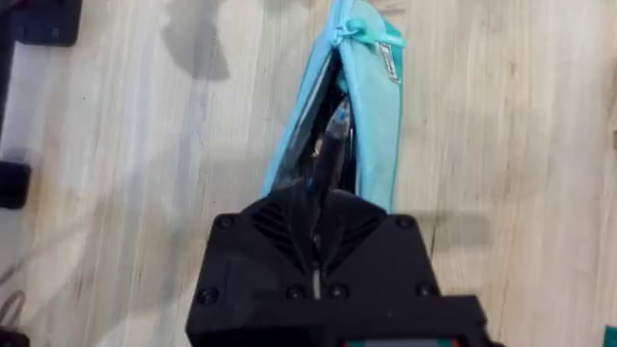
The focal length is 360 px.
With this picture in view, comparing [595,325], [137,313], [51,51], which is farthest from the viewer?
[51,51]

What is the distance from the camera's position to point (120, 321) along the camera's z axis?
34.9 cm

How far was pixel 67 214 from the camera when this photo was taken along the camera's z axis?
1.188 feet

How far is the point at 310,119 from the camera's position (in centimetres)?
24.7

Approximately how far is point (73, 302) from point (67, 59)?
24.9cm

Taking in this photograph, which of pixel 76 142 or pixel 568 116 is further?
pixel 76 142

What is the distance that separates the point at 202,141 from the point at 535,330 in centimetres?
34.4

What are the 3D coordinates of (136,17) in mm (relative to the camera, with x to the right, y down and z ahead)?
(-177, -160, 364)

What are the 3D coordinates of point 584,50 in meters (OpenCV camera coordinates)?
(0.245, -0.109, 0.310)

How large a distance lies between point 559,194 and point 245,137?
11.27 inches

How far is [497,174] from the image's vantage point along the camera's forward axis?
313mm

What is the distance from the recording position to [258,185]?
0.339 meters

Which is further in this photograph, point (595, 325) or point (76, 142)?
point (76, 142)

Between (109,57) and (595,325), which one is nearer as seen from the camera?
(595,325)

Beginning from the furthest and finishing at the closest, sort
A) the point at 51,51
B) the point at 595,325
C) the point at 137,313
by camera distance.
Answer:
the point at 51,51
the point at 137,313
the point at 595,325

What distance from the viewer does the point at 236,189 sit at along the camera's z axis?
34.2 cm

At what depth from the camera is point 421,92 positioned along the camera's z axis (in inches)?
12.81

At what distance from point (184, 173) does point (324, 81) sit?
18.0 centimetres

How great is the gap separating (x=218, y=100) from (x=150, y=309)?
214mm

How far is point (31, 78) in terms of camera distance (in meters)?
0.375

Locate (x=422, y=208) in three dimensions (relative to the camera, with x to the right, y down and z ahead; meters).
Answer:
(0.103, 0.032, 0.320)

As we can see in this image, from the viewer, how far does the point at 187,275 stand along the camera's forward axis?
34.3 centimetres

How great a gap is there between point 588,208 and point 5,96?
1.894 feet
